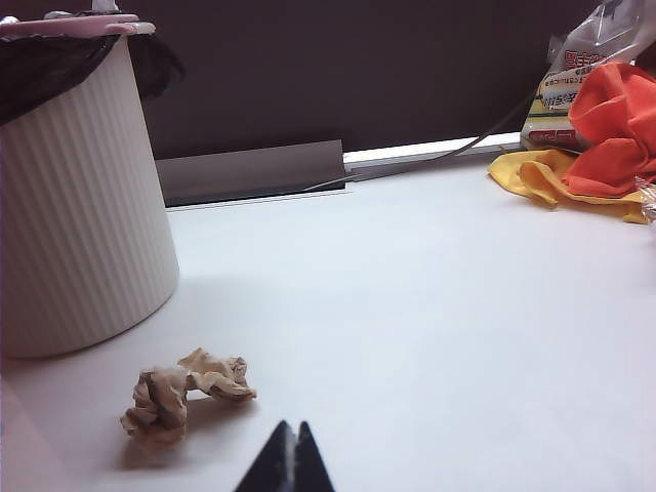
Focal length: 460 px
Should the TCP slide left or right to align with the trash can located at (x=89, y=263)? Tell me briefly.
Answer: That's left.
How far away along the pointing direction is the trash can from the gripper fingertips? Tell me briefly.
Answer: 26 centimetres from the fingertips.
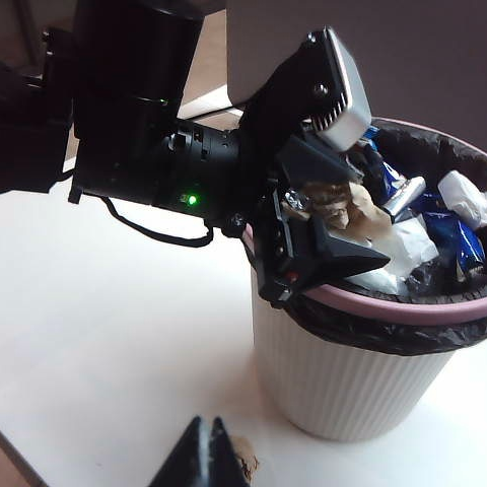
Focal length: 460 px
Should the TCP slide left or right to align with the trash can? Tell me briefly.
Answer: That's right.
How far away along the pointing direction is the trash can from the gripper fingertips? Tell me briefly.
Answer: 20 centimetres from the fingertips.
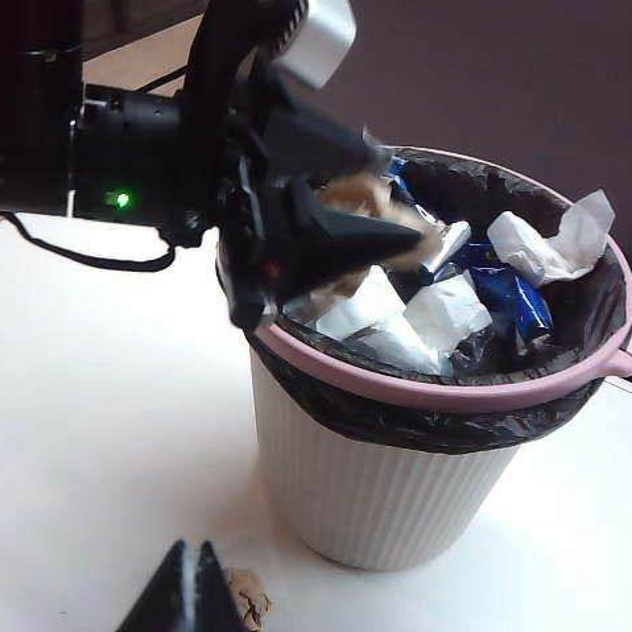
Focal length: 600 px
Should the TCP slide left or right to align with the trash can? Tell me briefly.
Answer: That's right.
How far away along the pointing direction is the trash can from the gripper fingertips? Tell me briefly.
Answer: 20 centimetres from the fingertips.
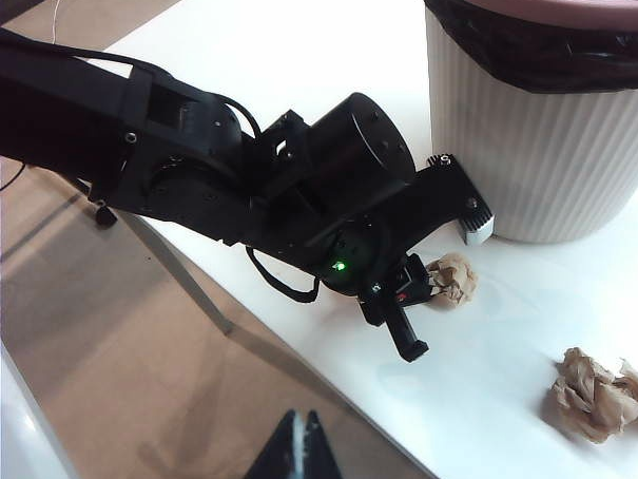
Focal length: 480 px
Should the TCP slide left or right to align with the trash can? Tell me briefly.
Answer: That's right.
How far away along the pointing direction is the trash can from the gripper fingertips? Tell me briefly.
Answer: 21 centimetres from the fingertips.
